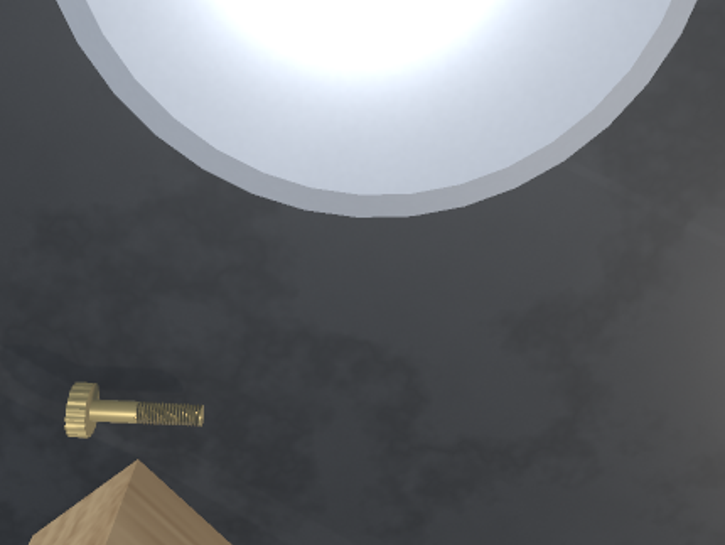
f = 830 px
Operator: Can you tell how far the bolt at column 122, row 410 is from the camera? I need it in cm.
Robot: Roughly 22.8 cm
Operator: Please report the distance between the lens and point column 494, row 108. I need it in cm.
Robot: Roughly 8.0 cm
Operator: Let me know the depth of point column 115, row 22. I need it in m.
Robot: Roughly 0.076 m
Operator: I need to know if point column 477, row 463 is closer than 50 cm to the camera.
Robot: Yes
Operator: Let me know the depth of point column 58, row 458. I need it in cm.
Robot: Roughly 24.6 cm
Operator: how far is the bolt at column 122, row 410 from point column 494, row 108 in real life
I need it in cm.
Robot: Roughly 17.5 cm
